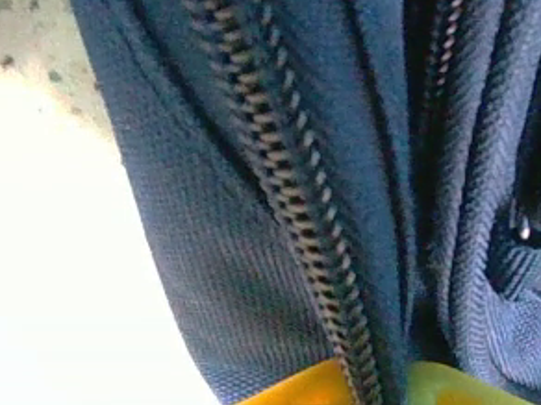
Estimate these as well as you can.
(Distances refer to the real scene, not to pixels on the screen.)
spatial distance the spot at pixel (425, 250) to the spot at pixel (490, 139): 2cm
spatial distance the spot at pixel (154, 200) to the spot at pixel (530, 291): 5cm
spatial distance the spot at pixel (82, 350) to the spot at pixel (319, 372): 6cm
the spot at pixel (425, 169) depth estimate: 8cm
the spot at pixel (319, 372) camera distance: 9cm
